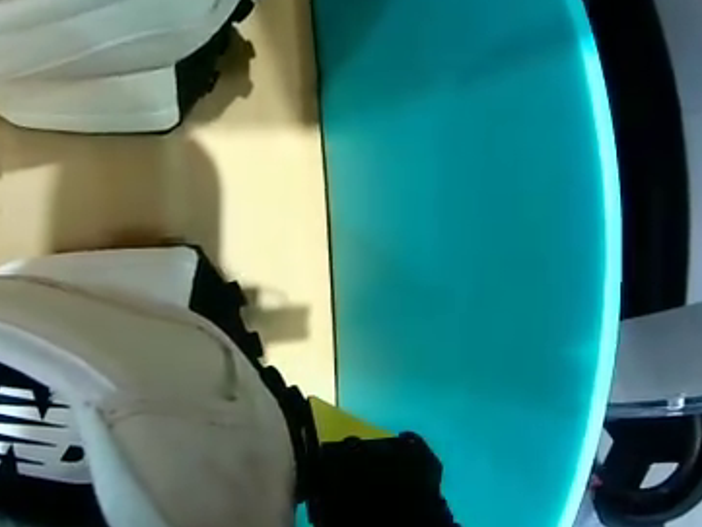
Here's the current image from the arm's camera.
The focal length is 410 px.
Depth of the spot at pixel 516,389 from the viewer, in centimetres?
About 10.0 cm
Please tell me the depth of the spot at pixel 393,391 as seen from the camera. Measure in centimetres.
About 15.3 cm
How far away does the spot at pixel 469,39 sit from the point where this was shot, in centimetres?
About 10.1 cm
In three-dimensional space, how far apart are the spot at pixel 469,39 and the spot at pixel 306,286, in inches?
About 5.0 in
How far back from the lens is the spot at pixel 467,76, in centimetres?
About 10.5 cm
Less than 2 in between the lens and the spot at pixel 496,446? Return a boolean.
False
